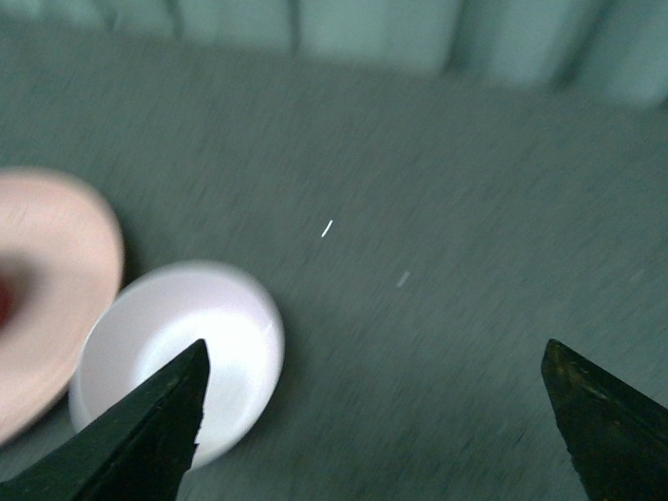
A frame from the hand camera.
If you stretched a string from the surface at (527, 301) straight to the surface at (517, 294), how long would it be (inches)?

0.3 inches

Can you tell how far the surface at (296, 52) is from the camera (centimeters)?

47.7 centimeters

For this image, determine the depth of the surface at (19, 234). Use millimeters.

342 millimeters

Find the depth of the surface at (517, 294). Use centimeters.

31.1 centimeters

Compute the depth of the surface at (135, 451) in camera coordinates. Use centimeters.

6.9 centimeters

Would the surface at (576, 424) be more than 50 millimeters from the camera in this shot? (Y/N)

Y

